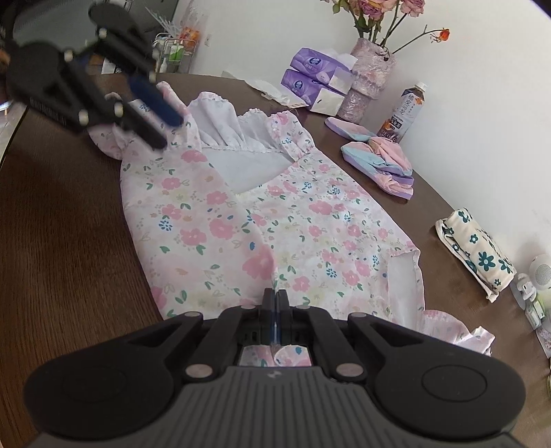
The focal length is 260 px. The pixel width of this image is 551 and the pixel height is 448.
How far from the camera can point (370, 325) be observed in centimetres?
8.0

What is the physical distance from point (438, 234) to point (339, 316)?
29.1cm

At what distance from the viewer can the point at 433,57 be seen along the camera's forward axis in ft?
1.547

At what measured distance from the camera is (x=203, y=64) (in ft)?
4.583

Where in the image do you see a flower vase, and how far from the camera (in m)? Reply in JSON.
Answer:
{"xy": [368, 75], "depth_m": 0.544}

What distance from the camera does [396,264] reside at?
25.6 cm

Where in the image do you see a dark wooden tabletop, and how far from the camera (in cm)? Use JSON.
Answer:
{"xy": [69, 241], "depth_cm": 14.0}

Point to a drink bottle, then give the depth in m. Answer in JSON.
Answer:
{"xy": [404, 111], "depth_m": 0.536}

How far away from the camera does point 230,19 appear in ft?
3.555

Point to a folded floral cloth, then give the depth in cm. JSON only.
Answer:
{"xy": [475, 251], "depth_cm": 32.3}

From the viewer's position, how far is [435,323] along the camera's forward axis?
0.189 metres

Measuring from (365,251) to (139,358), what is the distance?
0.233m

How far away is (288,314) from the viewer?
0.106 meters

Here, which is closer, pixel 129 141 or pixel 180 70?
pixel 129 141

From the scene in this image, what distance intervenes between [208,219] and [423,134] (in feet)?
2.103

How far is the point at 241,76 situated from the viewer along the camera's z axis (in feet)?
3.649

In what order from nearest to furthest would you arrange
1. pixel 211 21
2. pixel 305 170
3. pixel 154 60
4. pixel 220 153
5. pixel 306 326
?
pixel 306 326 → pixel 154 60 → pixel 220 153 → pixel 305 170 → pixel 211 21

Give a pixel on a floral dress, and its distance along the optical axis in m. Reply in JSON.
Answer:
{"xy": [241, 223], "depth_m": 0.184}

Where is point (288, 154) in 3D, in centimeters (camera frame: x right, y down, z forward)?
(1.6, -10.4, 32.9)

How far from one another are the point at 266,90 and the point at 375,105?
1.092ft

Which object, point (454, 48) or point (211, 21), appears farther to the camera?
point (211, 21)

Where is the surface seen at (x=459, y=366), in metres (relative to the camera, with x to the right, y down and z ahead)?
(0.048, 0.034, 0.047)
